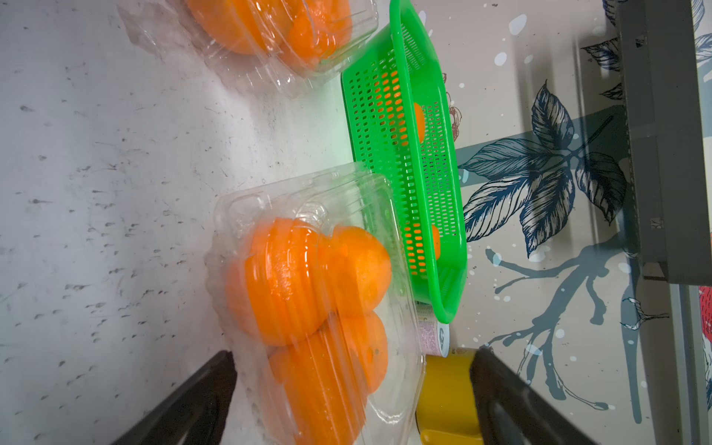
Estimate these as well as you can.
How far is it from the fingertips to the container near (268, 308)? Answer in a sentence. That's about 2.5 inches.
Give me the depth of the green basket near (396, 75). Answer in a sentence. It's 10.8 inches away.
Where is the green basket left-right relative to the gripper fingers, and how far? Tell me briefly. Around 1.8 inches right.
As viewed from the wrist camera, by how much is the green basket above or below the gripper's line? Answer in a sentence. The green basket is 3.9 inches up.
